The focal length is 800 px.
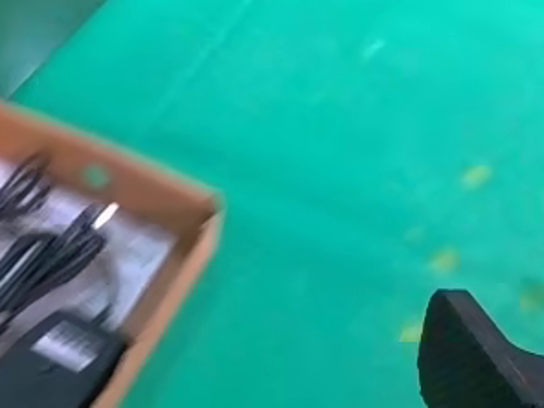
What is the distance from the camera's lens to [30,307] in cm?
42.1

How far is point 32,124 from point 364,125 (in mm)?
210

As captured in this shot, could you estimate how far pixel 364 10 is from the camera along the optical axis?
597 millimetres

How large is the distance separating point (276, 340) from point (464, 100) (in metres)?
0.218

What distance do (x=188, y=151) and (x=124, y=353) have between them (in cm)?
15.3

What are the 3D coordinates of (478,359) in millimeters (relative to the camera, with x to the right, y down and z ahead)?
(34, 26, 141)

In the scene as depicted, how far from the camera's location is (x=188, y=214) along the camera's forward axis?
1.474 ft

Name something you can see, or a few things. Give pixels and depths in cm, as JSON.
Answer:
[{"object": "mouse", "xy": [45, 386], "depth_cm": 37.5}]

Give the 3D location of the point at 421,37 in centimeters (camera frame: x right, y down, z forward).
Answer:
(9.8, -11.2, 58.4)

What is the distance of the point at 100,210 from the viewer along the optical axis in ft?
1.513

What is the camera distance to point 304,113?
53.2 centimetres

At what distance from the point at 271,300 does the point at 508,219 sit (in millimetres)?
151

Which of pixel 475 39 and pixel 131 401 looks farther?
pixel 475 39

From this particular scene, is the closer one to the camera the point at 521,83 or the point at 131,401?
the point at 131,401

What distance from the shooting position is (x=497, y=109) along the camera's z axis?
549mm

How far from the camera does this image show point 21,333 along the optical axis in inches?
16.11

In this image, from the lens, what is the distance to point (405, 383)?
42.5cm
